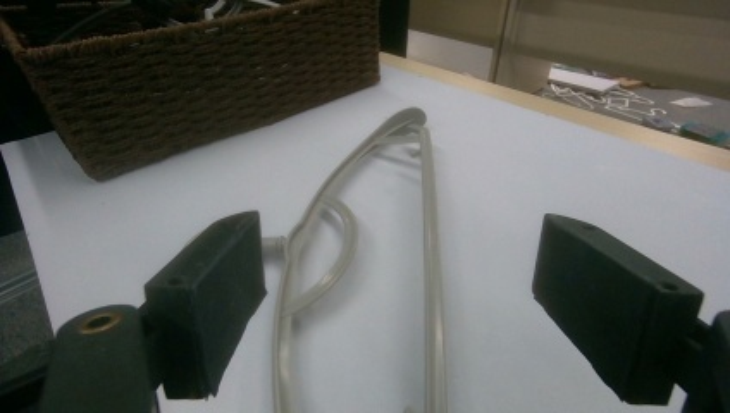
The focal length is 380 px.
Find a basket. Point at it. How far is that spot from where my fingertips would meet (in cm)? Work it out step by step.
Where the fingertips would meet: at (393, 235), depth ≈ 11.2 cm
Basket: at (148, 92), depth ≈ 34.6 cm
Forward = object depth - fingertip depth = 34.6 - 11.2 = 23.4 cm
Right of the fingertips ≈ -20.9 cm
Down from the fingertips ≈ -11.6 cm
Distance = √(forward² + right² + down²) = √(23.4² + (-20.9)² + (-11.6)²) = 33.5 cm
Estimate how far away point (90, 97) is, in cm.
32.0
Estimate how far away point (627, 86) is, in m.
2.117
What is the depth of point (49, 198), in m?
0.338
